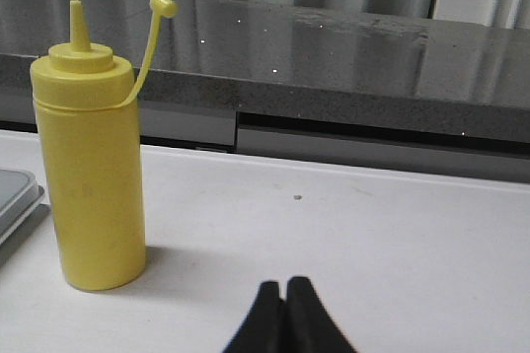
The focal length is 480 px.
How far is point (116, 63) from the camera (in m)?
0.317
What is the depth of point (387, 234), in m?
0.468
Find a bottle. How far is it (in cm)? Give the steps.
Pixel: (90, 176)
Opposite edges: (73, 286), (102, 45)
Apparent size = √((102 - 73)² + (286 - 45)²) = 243 px
Actual size ≈ 17.6 cm
Depth = focal length × actual size / apparent size = 480 × 17.6 / 243 = 34.8 cm
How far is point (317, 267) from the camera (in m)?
0.414
